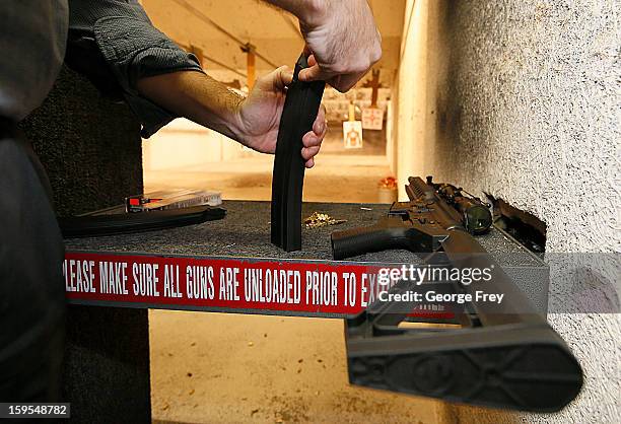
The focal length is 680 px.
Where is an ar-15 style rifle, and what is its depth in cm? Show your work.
Pixel: (486, 330)
Opposite edges: (376, 224), (537, 411)
Apparent span = √((537 − 376)² + (411 − 224)²) = 247 px
Physical span ≈ 25.0 cm
Depth = focal length × physical span / apparent span = 680 × 25.0 / 247 = 68.8 cm
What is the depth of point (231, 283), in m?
1.003
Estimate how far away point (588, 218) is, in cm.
87.1
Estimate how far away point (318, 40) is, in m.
0.926
